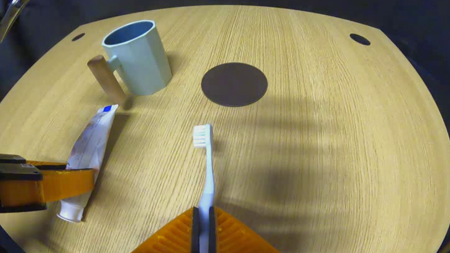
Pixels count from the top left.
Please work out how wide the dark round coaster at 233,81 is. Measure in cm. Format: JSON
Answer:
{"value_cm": 8.1}
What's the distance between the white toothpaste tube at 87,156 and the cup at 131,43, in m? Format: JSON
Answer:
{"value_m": 0.147}
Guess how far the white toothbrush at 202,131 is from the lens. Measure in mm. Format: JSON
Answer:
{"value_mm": 179}
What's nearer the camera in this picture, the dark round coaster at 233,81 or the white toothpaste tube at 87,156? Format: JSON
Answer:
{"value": "white toothpaste tube"}
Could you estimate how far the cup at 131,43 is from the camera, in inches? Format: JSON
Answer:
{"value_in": 7.6}
